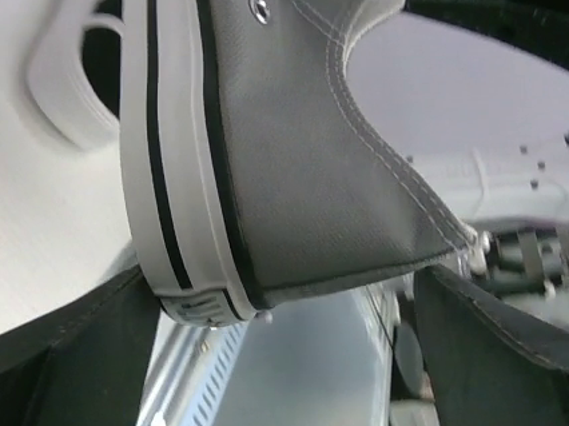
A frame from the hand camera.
Would the black-and-white sneaker @ (75,64) have to shift left in the image to move horizontally toward the grey sneaker @ (267,195)?
(A) no
(B) yes
Answer:
A
Which direction should the black-and-white sneaker @ (75,64) be pushed, away from the camera or toward the camera, so it ends up the same distance from the lens as the grey sneaker @ (267,195)?
(A) toward the camera
(B) away from the camera
Answer:
A
Reading the image from right to left, which do you come to first, the black-and-white sneaker @ (75,64) or the grey sneaker @ (267,195)?
(A) the grey sneaker
(B) the black-and-white sneaker
Answer:
A
A gripper starting at the camera moves straight at a fixed speed. Which of the grey sneaker @ (267,195) or the black-and-white sneaker @ (75,64) takes less time to reach?
(A) the black-and-white sneaker
(B) the grey sneaker
Answer:
B
